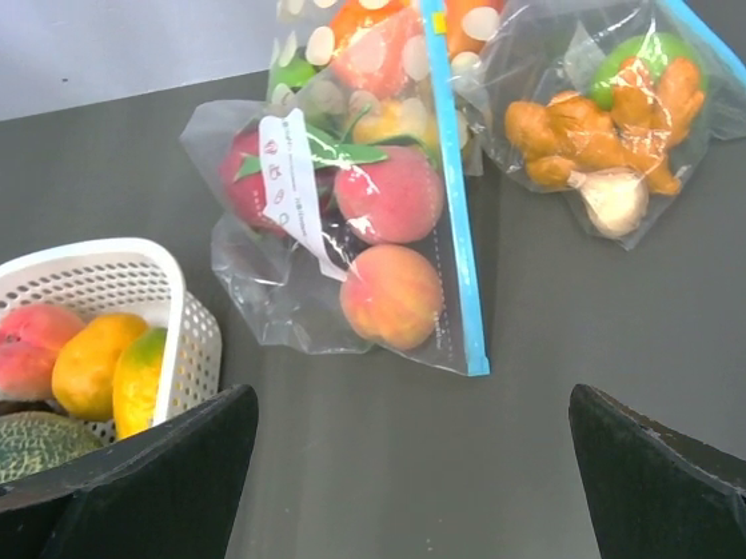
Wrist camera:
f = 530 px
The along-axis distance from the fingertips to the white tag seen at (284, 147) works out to nine inches.
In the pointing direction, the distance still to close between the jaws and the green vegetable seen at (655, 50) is ten inches.
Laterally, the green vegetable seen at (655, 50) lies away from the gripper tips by six inches right.
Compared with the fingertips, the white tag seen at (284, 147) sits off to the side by three inches left.
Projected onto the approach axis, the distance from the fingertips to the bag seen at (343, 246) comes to seven inches.
